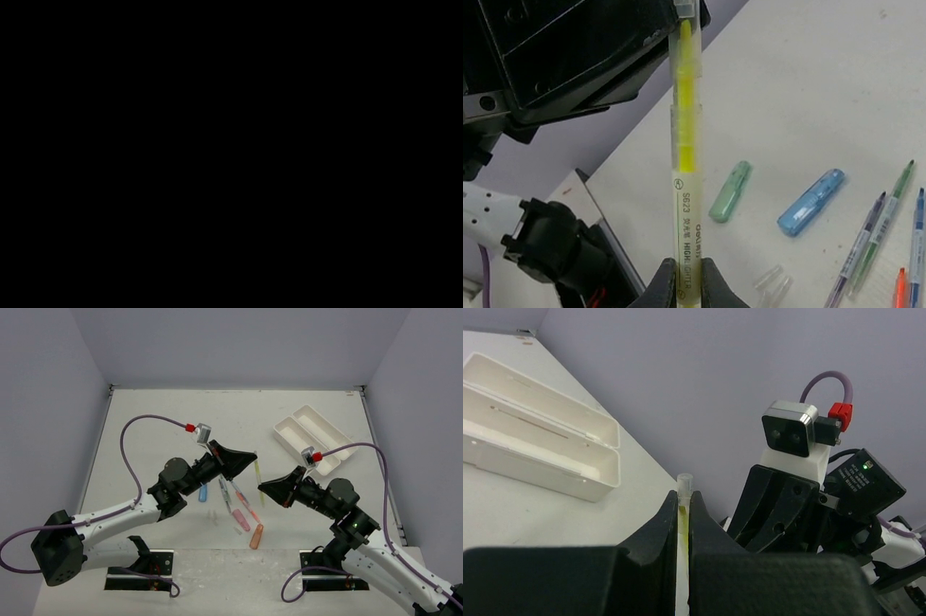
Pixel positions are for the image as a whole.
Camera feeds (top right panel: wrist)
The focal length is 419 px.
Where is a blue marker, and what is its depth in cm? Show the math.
Pixel: (810, 202)
Edges: (783, 231), (842, 172)
Apparent size = √((842 - 783)² + (231 - 172)²) = 83 px
True size ≈ 8.5 cm
Distance = focal length × true size / apparent size = 419 × 8.5 / 83 = 42.9 cm
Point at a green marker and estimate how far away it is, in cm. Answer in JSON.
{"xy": [881, 231], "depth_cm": 37.1}
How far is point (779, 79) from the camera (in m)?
0.579
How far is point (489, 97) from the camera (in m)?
0.164
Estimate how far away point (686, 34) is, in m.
0.123
